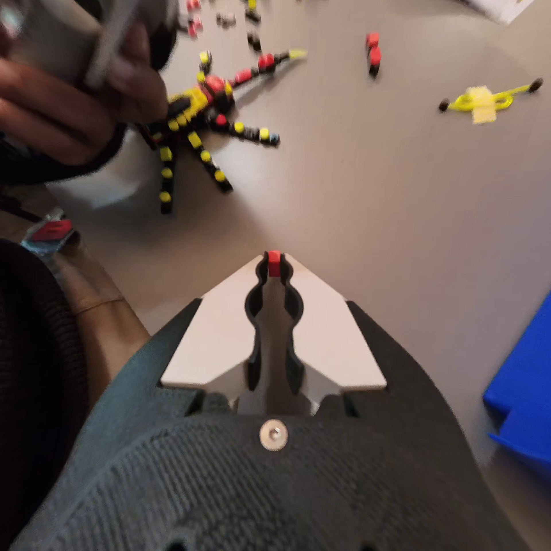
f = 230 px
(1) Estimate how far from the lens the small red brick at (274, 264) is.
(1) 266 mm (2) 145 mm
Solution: 2
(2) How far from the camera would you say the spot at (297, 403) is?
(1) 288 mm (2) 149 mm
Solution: 2
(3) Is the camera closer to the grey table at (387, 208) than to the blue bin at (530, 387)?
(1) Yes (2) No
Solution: 2
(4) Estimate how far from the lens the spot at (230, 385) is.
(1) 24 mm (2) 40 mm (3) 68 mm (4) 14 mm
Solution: 3
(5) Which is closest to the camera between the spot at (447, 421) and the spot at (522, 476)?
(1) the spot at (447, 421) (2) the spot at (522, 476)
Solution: 1
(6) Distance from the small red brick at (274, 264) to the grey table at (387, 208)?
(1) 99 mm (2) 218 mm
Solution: 1
